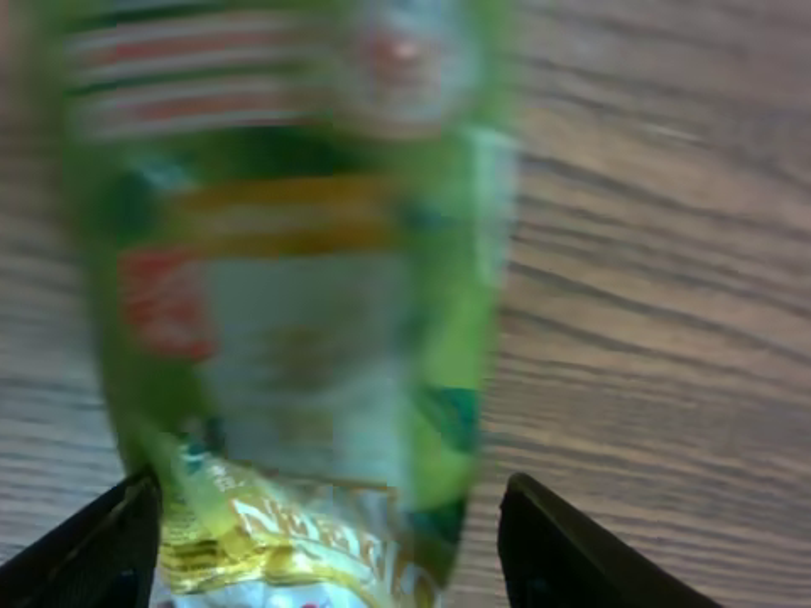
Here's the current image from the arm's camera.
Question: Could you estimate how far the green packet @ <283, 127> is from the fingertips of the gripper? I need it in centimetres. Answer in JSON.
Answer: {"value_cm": 6.7}

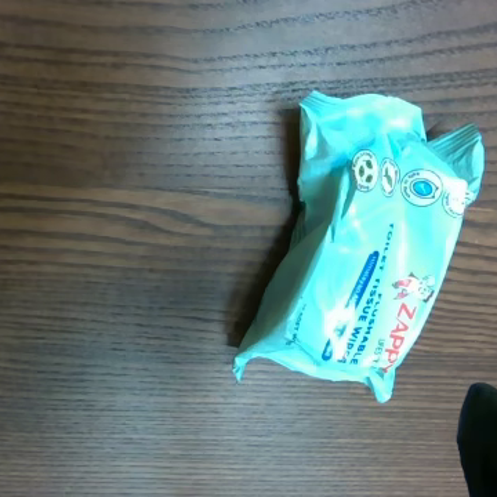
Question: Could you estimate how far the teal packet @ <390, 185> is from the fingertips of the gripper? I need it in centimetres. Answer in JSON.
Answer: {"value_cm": 10.6}

